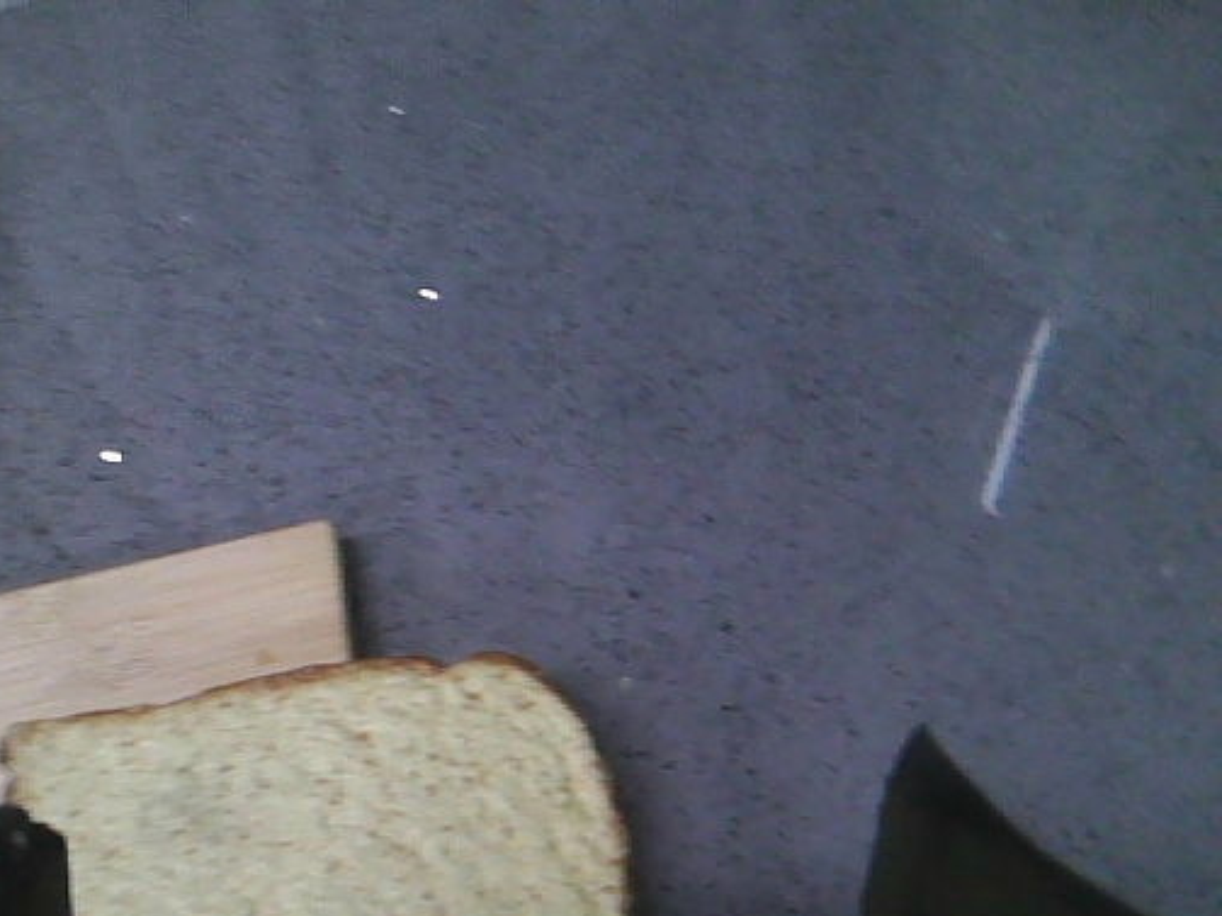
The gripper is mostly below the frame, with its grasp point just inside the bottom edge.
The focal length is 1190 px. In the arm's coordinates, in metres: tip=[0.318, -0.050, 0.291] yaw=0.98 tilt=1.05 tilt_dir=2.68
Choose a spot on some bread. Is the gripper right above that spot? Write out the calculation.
Bread: pixel (351, 873)
Where the gripper would land: below the image
Offset right in the image: about -0.056 m
Offset up in the image: about 0.066 m
Image right, in the arm's axes = (cos(yaw), sin(yaw)) = (cos(0.98), sin(0.98)) = (0.557, 0.830)
Image up, in the arm's axes = (-sin(yaw), cos(yaw)) = (-0.830, 0.557)
Move = offset right * image right + offset up * image up = -0.056 * (0.557, 0.830) + 0.066 * (-0.830, 0.557) = (-0.086, -0.010) m
New position = tip + move = (0.318, -0.050) + (-0.086, -0.010) = (0.232, -0.060) m
Distance to move = sqrt((-0.086)^2 + (-0.010)^2) = 0.087 m
Lined up (within 0.02 m)? 0.087 >= 0.02, so no
